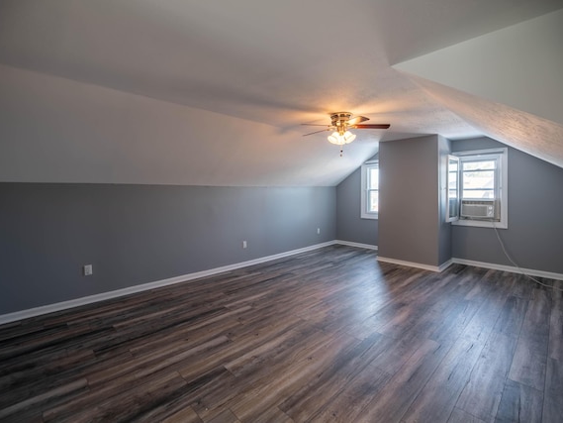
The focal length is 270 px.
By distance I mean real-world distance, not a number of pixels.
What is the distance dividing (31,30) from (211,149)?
93.1 inches

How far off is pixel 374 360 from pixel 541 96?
2202 millimetres

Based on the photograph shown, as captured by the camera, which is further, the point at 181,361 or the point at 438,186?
the point at 438,186

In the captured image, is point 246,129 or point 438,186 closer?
point 246,129

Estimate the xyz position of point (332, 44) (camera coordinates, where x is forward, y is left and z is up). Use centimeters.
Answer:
(179, -33, 110)

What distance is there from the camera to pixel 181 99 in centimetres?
284

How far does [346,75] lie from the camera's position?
229cm

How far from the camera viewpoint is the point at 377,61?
80.9 inches

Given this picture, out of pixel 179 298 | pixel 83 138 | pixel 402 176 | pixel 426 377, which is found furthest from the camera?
pixel 402 176

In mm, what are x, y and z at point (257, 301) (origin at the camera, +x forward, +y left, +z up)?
(3642, 324, -1206)

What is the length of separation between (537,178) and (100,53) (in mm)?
6106

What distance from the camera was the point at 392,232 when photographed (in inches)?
214

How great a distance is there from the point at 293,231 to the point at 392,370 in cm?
411

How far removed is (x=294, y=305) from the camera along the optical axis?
139 inches

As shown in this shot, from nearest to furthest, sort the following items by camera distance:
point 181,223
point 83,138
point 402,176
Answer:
point 83,138 < point 181,223 < point 402,176

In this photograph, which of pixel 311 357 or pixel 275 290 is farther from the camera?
pixel 275 290

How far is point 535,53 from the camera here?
5.11ft

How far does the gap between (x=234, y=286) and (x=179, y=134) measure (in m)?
2.34

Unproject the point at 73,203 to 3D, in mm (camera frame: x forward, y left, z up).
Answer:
(3430, 2672, 102)

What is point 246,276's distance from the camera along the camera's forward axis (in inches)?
183

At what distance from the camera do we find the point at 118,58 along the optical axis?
1.95m

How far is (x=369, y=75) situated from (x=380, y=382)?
8.07ft

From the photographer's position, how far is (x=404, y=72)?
7.02 feet
